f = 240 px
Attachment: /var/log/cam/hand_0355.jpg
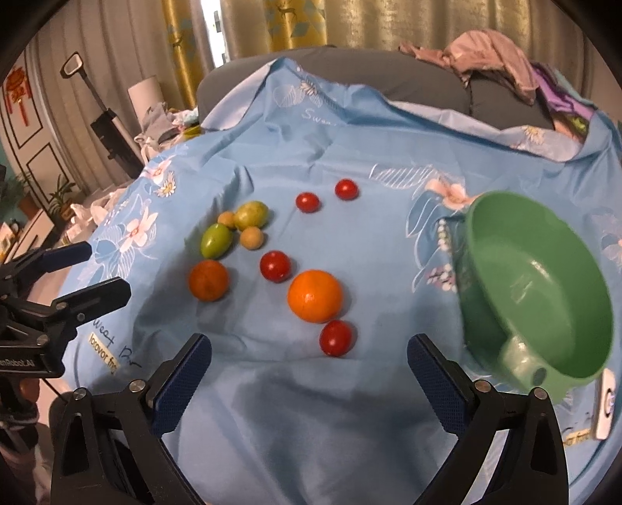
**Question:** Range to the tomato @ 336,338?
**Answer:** Roughly 7 inches.

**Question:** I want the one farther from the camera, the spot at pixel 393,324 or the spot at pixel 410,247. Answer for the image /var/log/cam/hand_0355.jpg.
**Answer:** The spot at pixel 410,247, by depth.

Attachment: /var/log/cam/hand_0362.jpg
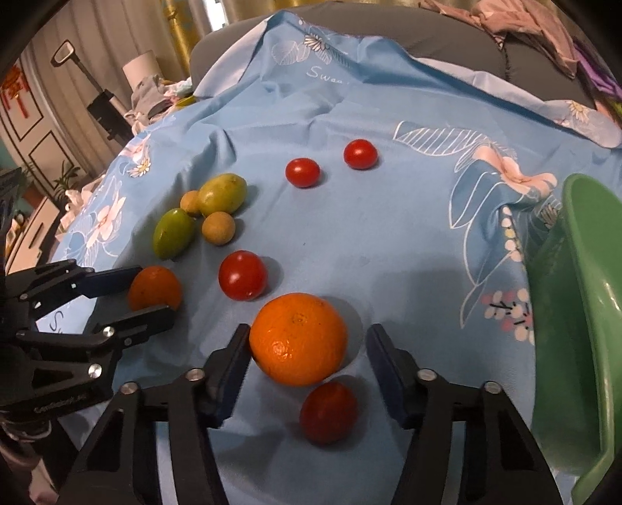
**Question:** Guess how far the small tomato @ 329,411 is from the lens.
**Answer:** The camera is 4 inches from the small tomato @ 329,411.

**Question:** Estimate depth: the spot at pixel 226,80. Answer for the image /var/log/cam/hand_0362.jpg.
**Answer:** I'd say 16 inches.

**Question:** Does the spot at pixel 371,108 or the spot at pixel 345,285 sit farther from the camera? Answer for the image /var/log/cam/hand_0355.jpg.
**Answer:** My answer is the spot at pixel 371,108.

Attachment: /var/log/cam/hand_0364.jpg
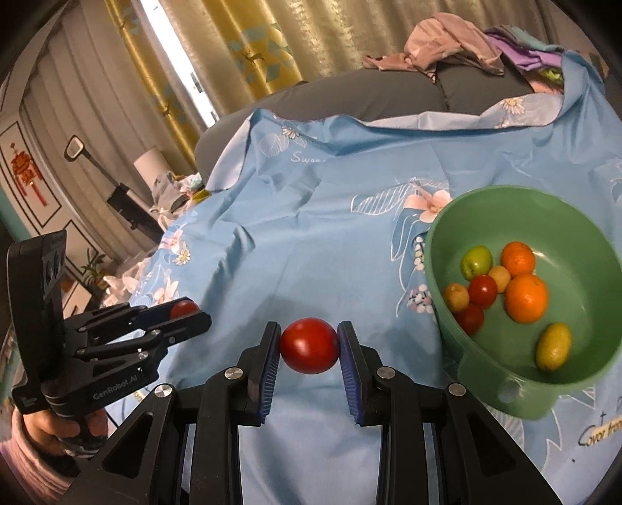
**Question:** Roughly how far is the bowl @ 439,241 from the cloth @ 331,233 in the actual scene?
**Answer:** That's roughly 7 inches.

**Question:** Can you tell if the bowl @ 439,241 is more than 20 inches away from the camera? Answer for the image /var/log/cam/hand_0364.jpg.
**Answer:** no

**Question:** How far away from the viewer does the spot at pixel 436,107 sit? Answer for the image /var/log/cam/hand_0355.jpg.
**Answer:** Its depth is about 16 inches.

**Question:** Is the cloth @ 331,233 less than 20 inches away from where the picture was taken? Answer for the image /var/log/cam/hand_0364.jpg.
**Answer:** yes

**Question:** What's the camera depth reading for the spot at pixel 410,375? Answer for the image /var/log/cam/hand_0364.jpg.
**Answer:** It's about 6 inches away.

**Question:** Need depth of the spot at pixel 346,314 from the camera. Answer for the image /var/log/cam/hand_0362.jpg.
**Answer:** 5 inches or so.

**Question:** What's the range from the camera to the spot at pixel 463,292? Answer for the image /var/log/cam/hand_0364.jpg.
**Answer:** Close to 7 inches.

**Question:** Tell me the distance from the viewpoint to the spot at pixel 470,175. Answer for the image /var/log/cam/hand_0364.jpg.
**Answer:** The depth is 12 inches.

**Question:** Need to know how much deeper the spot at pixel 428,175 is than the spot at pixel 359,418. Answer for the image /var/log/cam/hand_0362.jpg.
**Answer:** Roughly 3 inches farther from the camera.

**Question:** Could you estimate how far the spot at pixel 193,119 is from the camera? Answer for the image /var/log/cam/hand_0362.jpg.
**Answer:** I'd say 13 inches.

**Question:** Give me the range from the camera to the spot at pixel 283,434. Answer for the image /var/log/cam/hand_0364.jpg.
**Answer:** It's roughly 6 inches from the lens.

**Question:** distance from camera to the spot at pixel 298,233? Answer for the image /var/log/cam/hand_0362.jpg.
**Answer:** The spot at pixel 298,233 sits about 7 inches away.

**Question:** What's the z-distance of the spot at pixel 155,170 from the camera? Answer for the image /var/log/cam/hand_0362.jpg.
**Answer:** It's about 10 inches away.

